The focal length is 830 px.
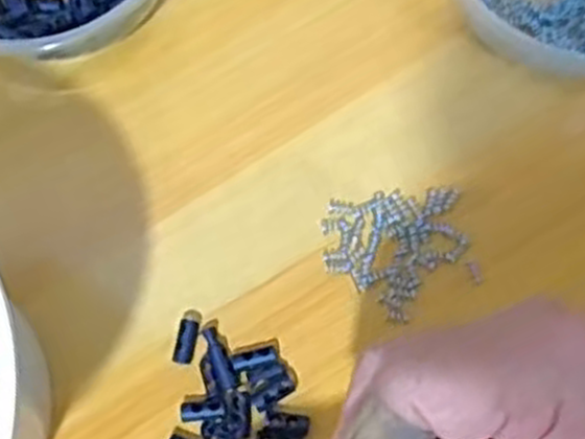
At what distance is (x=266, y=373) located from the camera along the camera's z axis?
0.34 m

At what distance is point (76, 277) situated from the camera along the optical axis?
0.35m

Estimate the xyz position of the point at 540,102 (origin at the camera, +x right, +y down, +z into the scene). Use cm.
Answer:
(10.9, -5.1, 36.5)

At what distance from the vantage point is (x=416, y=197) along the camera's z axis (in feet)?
1.18

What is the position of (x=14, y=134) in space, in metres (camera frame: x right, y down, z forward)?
(-0.123, -0.038, 0.370)

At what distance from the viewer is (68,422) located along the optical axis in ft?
1.12

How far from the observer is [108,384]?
34.6 centimetres

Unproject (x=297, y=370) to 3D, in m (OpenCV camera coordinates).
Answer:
(0.002, 0.062, 0.343)

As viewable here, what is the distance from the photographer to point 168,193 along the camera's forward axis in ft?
1.19

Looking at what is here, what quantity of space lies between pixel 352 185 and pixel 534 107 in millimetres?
87

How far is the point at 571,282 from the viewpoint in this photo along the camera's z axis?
1.137 ft

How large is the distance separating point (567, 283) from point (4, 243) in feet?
0.78

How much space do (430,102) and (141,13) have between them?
5.33 inches

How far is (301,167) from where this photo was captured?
0.36 meters

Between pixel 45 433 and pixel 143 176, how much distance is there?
114 mm

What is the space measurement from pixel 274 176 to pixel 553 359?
0.17m

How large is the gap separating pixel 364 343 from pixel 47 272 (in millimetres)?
137

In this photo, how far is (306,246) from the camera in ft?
1.17
